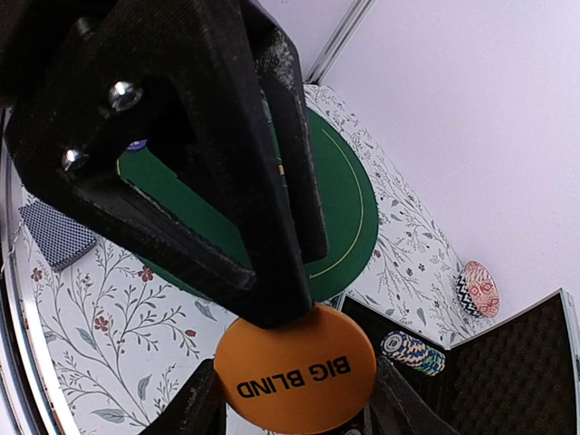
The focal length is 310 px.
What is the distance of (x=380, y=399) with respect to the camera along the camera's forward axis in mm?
79

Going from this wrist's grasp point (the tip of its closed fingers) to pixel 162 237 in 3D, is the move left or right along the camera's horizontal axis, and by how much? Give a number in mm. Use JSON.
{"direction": "left", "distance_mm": 31}

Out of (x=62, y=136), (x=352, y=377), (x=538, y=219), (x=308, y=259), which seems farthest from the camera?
(x=538, y=219)

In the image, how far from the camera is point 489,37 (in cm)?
44.1

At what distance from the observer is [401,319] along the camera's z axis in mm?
440

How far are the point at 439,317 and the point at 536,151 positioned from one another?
0.354m

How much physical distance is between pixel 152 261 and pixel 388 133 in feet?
2.265

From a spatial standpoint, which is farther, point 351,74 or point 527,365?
point 351,74

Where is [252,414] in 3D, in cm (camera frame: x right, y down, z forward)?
(-1.2, 6.2, 8.2)

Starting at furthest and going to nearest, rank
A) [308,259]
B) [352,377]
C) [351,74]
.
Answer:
[351,74]
[308,259]
[352,377]

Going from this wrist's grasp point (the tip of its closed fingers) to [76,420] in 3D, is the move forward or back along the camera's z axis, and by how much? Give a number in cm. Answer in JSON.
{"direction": "forward", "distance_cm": 10.3}

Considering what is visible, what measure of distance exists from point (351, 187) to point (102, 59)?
535 millimetres

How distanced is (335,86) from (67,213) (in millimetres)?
786

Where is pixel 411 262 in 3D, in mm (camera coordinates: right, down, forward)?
(216, 83, 523)

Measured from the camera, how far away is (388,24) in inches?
23.32

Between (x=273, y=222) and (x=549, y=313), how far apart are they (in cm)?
38.4

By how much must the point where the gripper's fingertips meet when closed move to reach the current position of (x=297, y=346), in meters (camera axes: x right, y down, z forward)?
(0.000, -0.016, -0.013)

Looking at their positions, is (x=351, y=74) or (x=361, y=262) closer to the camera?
(x=361, y=262)

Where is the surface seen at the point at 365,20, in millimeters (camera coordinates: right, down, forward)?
(180, -473, 632)

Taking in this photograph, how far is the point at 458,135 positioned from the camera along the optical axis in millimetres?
552

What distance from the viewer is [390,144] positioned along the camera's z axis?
0.679 metres

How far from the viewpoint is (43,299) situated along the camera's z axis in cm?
24.1

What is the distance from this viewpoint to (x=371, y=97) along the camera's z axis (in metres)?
0.685

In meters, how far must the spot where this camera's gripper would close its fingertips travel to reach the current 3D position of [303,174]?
0.066

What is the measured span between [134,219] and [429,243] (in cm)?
60.4

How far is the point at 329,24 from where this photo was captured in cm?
64.8

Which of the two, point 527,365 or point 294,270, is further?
point 527,365
